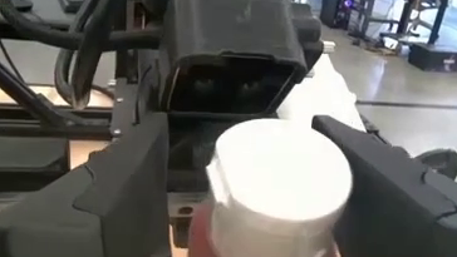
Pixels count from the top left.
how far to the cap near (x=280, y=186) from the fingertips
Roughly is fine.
3cm.
